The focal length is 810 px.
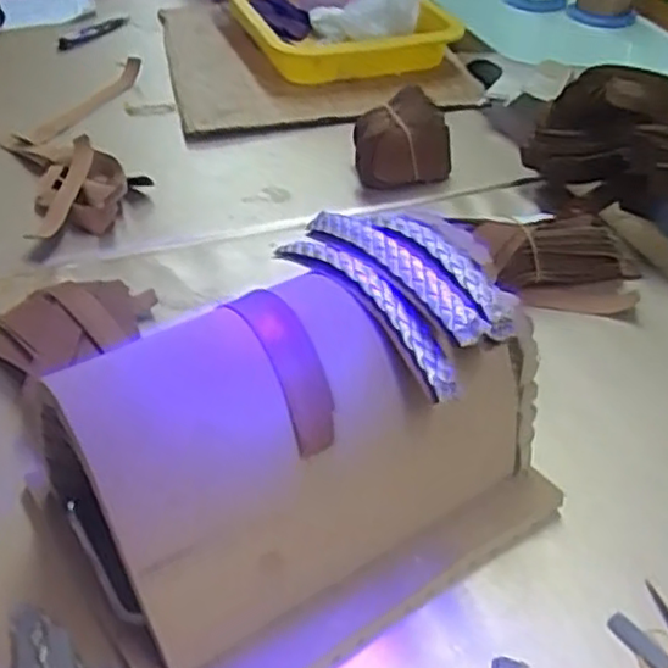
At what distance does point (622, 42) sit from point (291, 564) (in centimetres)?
60.5

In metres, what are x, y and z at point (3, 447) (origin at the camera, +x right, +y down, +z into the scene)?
(-0.171, 0.059, 0.418)

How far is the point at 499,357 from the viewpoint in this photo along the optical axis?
351 millimetres

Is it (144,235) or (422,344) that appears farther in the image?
(144,235)

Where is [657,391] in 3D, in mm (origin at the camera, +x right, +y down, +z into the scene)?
(182, 32, 460)

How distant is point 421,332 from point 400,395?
27 mm

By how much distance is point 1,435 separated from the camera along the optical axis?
0.425m

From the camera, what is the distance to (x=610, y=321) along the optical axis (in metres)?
0.497

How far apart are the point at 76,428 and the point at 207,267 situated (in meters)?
0.256

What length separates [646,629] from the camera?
34.8cm

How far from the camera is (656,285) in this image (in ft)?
1.720

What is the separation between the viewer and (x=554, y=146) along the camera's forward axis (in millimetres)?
576

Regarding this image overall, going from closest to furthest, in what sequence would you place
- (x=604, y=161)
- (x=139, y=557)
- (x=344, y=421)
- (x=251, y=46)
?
1. (x=139, y=557)
2. (x=344, y=421)
3. (x=604, y=161)
4. (x=251, y=46)

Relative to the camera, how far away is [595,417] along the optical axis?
44.4cm

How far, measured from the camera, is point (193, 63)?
75.5cm

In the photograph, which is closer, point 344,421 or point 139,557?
point 139,557

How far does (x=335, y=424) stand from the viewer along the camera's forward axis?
32.3cm

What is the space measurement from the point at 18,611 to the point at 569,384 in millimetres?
302

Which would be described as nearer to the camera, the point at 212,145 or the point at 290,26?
the point at 212,145

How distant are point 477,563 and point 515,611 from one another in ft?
0.085

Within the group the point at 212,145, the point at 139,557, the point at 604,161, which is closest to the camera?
the point at 139,557

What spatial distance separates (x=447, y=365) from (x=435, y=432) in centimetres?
3.5

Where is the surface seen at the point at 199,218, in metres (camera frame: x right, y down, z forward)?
(-0.098, -0.084, 0.586)
